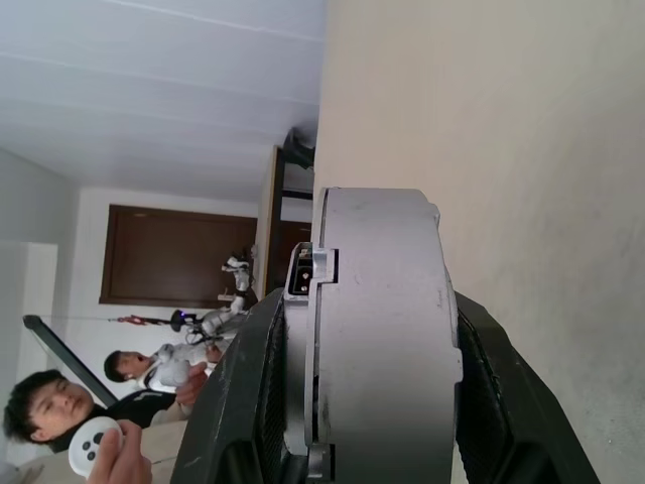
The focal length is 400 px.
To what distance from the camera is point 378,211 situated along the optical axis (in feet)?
0.293

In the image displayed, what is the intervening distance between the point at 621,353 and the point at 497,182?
8.9 cm

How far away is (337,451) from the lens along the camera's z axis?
65 millimetres

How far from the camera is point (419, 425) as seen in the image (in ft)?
0.212

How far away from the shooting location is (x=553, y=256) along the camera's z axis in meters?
0.148

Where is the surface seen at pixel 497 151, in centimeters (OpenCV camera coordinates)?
(8.4, -4.1, 18.4)

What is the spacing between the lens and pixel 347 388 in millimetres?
66

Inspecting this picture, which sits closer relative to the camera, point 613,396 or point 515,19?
point 613,396

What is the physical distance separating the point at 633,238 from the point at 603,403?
53 mm

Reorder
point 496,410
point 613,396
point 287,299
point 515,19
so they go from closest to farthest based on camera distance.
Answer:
1. point 496,410
2. point 287,299
3. point 613,396
4. point 515,19

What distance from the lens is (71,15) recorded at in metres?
0.895

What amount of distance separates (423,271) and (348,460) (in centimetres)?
3.5

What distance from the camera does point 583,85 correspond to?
13.9 cm

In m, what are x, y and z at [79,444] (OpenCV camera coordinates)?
(-0.294, 0.252, 0.488)

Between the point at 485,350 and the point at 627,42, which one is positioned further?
the point at 627,42

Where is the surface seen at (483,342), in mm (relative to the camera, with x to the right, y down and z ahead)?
(30, 18, 72)

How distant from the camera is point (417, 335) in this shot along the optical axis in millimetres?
68

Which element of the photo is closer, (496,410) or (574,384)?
(496,410)

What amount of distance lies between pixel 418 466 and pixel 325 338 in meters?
0.026

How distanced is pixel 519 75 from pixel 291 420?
0.170 m

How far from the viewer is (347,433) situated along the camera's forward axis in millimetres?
65

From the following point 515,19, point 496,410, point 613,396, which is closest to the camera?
point 496,410

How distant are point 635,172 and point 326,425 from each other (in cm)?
12.0
